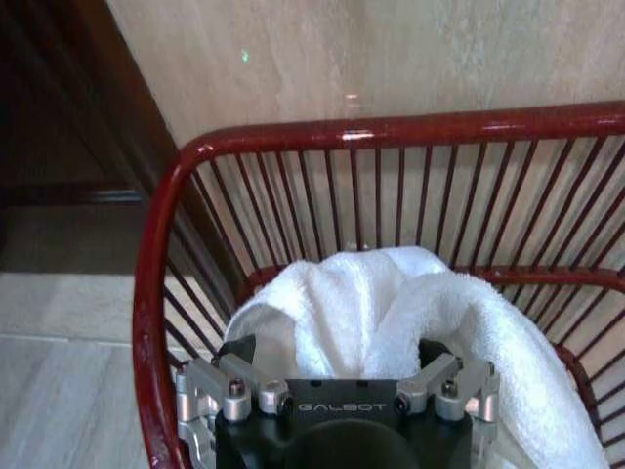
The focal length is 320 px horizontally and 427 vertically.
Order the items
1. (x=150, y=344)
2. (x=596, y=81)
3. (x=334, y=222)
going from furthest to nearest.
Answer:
1. (x=334, y=222)
2. (x=596, y=81)
3. (x=150, y=344)

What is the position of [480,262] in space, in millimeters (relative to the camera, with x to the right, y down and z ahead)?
(167, 17, 321)

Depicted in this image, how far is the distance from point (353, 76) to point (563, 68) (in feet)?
0.469

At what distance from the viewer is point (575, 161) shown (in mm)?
233

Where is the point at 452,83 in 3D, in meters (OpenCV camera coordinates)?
(0.101, -0.086, 0.234)

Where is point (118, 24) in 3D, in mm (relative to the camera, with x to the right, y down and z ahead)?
(-151, -124, 244)

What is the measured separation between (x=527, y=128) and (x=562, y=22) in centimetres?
5.0

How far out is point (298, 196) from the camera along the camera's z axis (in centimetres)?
29.2

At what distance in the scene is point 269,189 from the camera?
0.923ft

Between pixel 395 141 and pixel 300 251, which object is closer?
pixel 395 141

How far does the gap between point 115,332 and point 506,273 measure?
846mm

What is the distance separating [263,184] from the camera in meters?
0.286

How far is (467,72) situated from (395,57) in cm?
5.3

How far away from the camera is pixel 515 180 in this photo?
24.8 cm

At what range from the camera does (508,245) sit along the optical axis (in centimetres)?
30.0

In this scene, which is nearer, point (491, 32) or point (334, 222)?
point (491, 32)

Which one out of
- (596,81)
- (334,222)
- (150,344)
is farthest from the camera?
(334,222)

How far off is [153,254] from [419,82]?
0.694ft

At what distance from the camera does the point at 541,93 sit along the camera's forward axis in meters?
0.227

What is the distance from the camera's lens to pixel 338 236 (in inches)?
12.66

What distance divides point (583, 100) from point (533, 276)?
132mm

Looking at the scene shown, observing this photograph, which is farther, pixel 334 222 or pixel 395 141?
pixel 334 222

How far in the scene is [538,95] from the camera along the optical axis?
229 mm
